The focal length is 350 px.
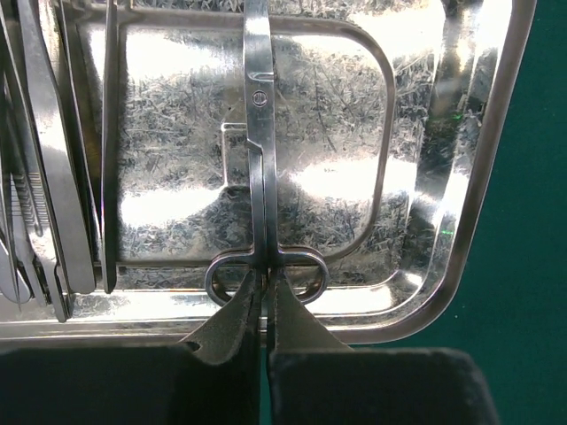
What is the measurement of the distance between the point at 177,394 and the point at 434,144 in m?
0.13

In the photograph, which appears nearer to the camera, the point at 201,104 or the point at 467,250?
the point at 201,104

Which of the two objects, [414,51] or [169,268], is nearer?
[414,51]

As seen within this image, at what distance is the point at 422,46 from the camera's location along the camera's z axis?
0.389 feet

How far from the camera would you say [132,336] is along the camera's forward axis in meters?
0.15

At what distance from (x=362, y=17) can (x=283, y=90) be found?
35 millimetres

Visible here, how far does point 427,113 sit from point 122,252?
0.430 feet

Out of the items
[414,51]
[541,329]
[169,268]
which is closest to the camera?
[414,51]

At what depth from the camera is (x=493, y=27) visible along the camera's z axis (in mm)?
117

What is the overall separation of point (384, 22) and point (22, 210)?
0.487ft

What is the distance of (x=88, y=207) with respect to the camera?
0.13 meters

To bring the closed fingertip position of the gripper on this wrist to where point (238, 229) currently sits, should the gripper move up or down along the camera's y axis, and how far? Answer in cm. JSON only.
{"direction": "up", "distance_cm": 1.9}

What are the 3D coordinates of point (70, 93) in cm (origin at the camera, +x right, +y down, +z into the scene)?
(-7.4, -4.1, 11.6)

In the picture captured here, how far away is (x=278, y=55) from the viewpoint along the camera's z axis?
4.55 inches

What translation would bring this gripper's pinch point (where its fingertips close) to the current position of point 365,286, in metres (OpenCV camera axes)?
(0.043, 0.008, 0.009)

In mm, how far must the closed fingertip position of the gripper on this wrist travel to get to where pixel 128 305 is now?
64

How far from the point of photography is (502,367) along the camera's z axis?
18.4 centimetres

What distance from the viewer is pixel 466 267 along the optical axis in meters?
0.16

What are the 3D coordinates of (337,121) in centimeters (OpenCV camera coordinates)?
(1.8, -3.4, 12.6)

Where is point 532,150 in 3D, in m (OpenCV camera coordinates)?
(0.098, -0.026, 0.138)

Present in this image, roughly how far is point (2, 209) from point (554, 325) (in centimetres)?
25.5

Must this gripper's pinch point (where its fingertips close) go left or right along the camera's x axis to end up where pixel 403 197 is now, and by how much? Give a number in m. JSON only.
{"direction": "right", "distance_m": 0.055}

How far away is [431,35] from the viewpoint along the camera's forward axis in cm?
11.7

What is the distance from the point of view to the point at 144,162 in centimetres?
12.7

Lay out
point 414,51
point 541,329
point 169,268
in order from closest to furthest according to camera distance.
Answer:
point 414,51 < point 169,268 < point 541,329

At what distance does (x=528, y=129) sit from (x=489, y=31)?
4.2 centimetres
